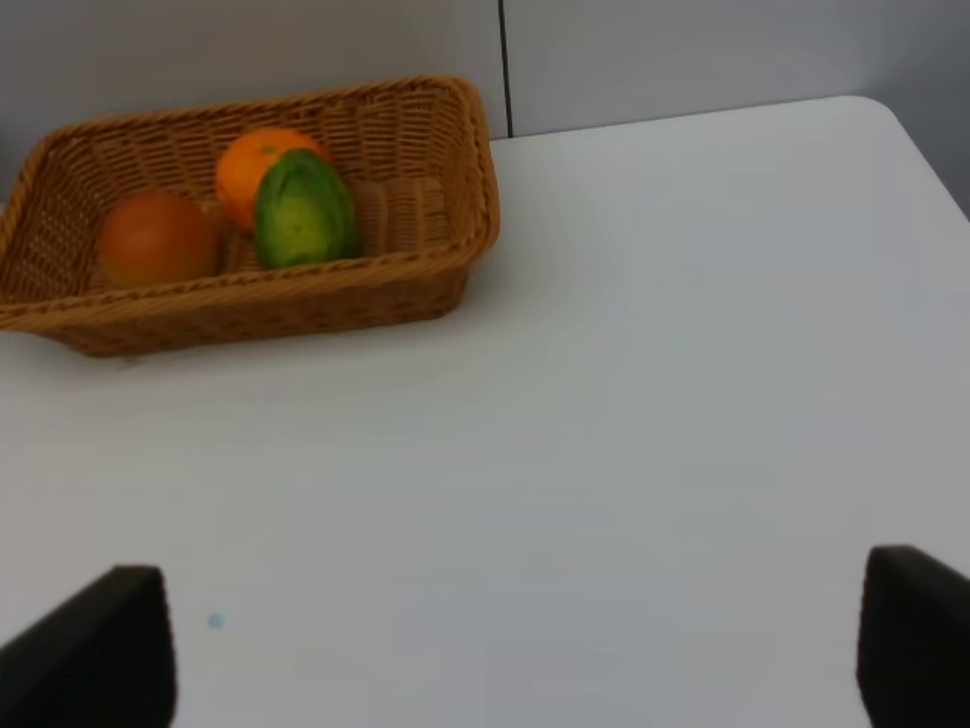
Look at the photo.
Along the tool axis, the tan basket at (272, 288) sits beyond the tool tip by 37 cm.
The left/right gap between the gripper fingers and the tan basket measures 12 cm to the left.
